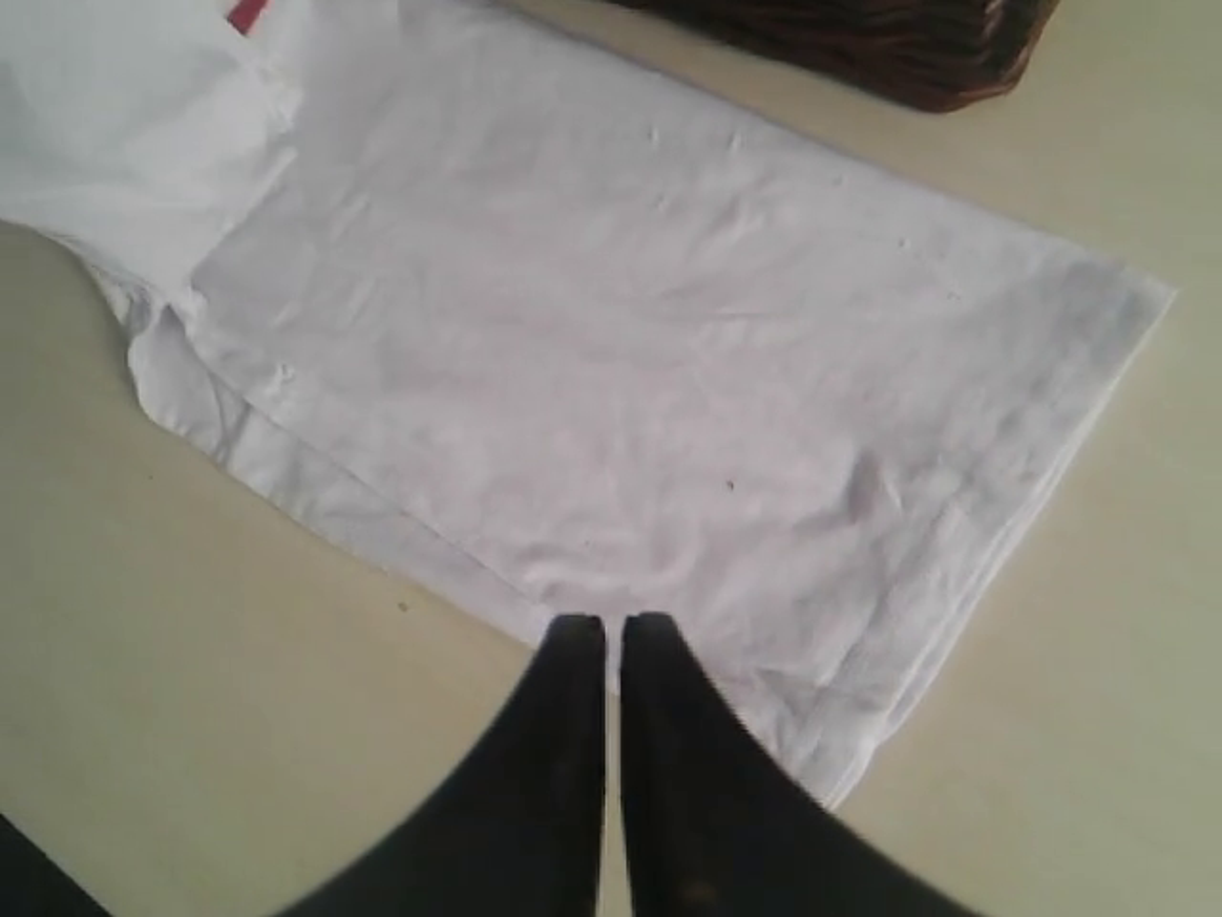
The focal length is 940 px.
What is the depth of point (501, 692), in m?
0.38
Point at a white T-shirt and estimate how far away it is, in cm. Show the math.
Position in the image: (631, 344)
Endpoints: (368, 558), (631, 64)
Apparent size = √((631 − 368)² + (558 − 64)²) = 560 px
Physical size ≈ 23.5 cm
Distance from the camera = focal length × physical size / apparent size = 940 × 23.5 / 560 = 39.4 cm
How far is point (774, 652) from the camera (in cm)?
34.8
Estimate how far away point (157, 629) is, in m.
0.43
